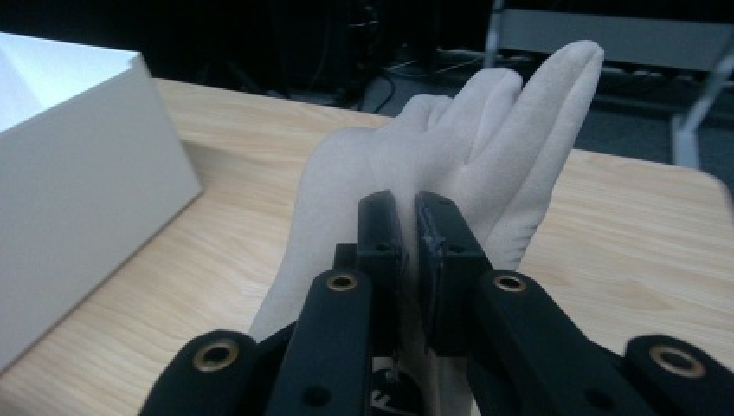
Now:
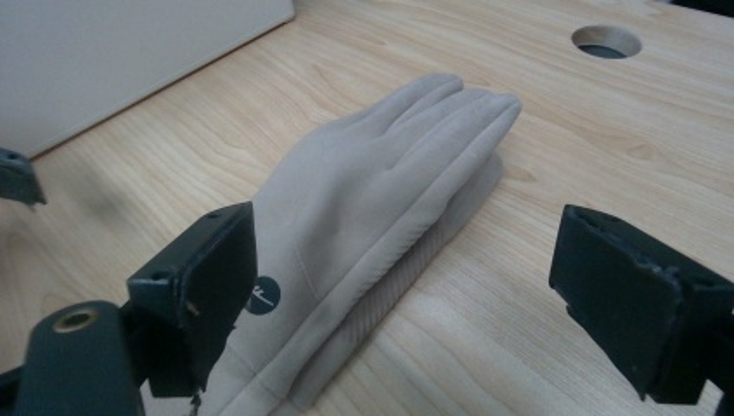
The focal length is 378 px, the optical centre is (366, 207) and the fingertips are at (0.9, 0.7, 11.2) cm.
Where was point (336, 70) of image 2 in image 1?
[253, 238]
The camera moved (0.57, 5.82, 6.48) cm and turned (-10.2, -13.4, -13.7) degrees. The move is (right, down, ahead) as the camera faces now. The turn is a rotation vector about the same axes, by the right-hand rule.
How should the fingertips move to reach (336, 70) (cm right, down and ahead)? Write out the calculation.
Same point in image 1: (253, 238)
Lens distortion: small
Without the rotation = (253, 238) rotated by (10.2, 13.4, 13.7) degrees = (348, 155)
Disparity in y = 155 − 70 = 85 px
Pixels from centre = 155 − 207 = -52 px
Depth = (focal length × move down − pixels from centre × move ahead) / disparity = (378 × 5.82 − (-52) × 6.48) / 85 = (2199.96 − (-336.96)) / 85 = 2536.92 / 85 = 29.8 cm
Right of the camera = (x − centre x) × depth / focal length = (336 − 366) × 29.8 / 378 = -2.4 cm
Down from the camera = (y − centre y) × depth / focal length = (70 − 207) × 29.8 / 378 = -10.8 cm
From the fingertips = (right, down, depth) − fingertips = (-2.4, -10.8, 29.8) − (0.9, 0.7, 11.2) = (-3.3, -11.5, 18.6) cm
Between the fingers? no
